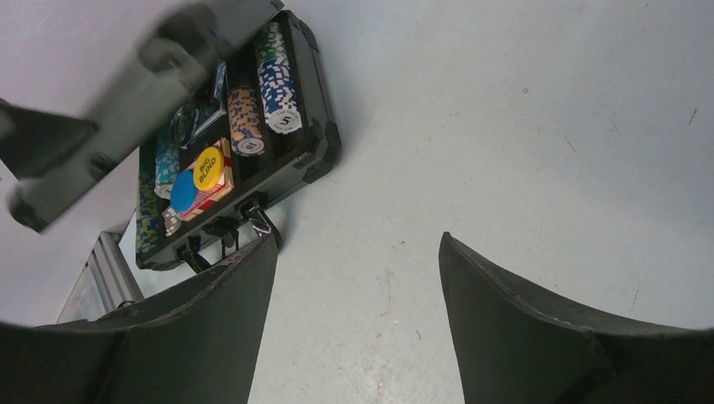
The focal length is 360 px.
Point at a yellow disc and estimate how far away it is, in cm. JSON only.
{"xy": [208, 168], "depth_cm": 40.5}
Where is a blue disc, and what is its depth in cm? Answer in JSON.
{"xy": [183, 189], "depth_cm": 43.0}
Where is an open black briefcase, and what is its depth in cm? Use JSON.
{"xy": [316, 139], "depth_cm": 34.6}
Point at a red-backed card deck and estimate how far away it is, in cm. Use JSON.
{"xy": [204, 196], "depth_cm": 40.9}
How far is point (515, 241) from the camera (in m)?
0.265
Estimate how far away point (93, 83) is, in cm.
59.1
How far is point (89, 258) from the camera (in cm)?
70.1
